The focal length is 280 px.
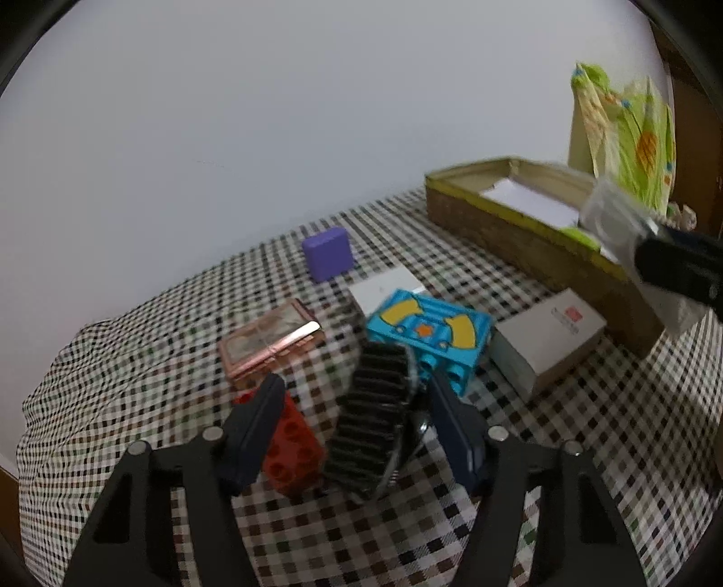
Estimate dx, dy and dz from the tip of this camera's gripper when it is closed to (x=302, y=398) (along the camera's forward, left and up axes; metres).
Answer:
(0.029, 0.030, -0.023)

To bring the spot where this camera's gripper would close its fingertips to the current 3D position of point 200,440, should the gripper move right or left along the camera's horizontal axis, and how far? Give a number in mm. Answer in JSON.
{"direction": "left", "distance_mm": 46}

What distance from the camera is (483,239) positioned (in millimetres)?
240

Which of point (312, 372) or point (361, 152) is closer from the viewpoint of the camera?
point (312, 372)

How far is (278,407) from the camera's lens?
0.101 m

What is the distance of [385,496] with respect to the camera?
0.107 meters

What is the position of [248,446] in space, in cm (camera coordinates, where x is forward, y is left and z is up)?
(7.2, 3.2, -4.4)

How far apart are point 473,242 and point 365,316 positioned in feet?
0.502

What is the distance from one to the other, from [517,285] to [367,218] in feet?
0.680

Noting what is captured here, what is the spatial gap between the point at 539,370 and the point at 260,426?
12.8 cm

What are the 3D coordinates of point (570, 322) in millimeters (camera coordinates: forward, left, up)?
(130, -131, -12)

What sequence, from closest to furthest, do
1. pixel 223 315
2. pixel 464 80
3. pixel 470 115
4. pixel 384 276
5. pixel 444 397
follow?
pixel 444 397, pixel 384 276, pixel 223 315, pixel 464 80, pixel 470 115

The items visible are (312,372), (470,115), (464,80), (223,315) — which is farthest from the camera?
(470,115)

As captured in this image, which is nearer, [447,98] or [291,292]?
[291,292]

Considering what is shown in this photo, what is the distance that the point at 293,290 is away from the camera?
24.9 centimetres

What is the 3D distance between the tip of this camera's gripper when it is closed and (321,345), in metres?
0.064

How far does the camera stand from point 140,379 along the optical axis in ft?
0.627

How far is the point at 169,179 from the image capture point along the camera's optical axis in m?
0.262

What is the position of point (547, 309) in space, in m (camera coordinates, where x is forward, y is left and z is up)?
(0.142, -0.120, -0.004)

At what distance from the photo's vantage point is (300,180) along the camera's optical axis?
339 mm

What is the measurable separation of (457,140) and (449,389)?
44.6 cm

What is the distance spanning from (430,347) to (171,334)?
0.770 feet

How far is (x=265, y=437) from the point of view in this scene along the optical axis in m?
0.085

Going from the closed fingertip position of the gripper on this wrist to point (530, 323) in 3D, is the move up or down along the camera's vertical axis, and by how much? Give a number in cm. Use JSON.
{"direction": "up", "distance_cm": 2.3}

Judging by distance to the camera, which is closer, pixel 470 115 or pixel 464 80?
pixel 464 80

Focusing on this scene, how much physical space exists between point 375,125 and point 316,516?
0.418 meters

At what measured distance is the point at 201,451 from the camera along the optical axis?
0.063 meters
